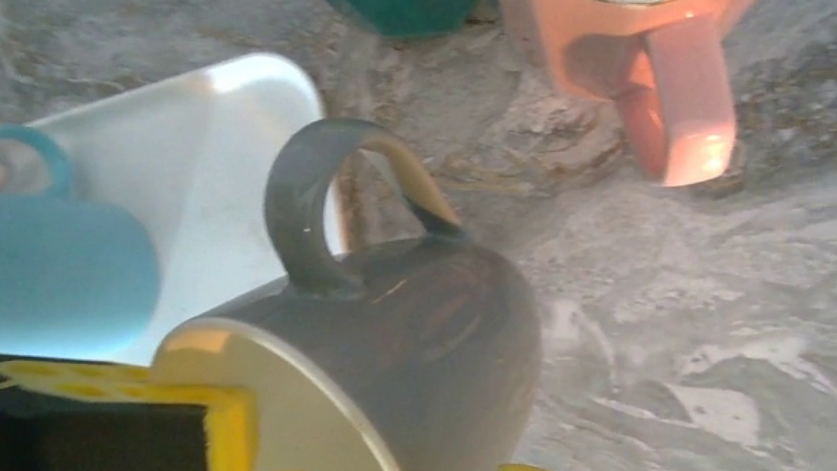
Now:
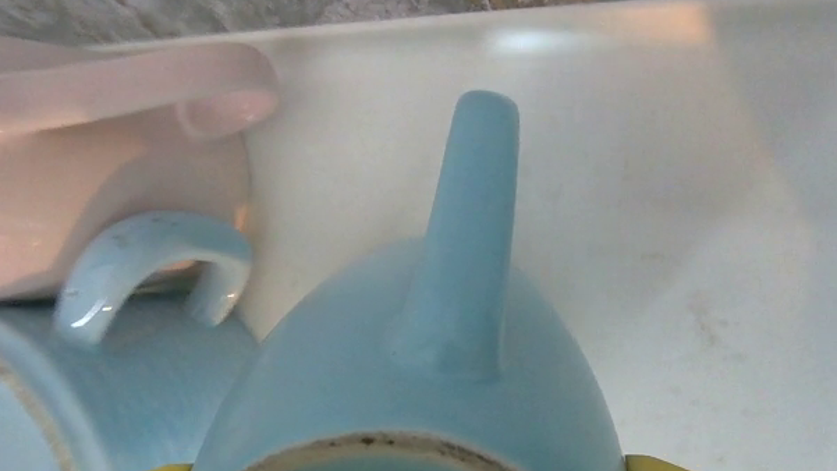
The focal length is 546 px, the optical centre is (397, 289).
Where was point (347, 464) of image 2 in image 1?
out of view
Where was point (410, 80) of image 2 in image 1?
[91, 143]
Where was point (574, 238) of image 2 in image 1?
[189, 210]
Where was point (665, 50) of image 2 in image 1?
[205, 99]
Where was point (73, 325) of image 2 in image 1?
out of view
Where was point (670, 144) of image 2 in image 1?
[220, 146]
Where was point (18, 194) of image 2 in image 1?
out of view
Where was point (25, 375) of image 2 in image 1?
out of view
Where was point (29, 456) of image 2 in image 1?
out of view
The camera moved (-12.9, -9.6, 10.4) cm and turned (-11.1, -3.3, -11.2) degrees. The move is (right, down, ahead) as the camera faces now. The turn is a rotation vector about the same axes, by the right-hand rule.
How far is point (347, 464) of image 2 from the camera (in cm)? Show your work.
Same point in image 1: out of view, so can't triangulate
Depth ≈ 6.0 cm
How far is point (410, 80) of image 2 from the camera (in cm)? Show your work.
Same point in image 1: (91, 143)
Lens distortion: small
Corrected for the turn = (91, 143) rotated by (11.1, 3.3, 11.2) degrees = (153, -30)
Shift in x = 153 - 410 = -257 px
Pixels from centre = 153 - 397 = -244 px
Depth = (focal length · move right - pixels from centre · move ahead) / shift = (546 · (-12.9) - (-244) · 10.4) / (-257) = (-7043.4 - (-2537.6)) / (-257) = -4505.8 / (-257) = 17.5 cm
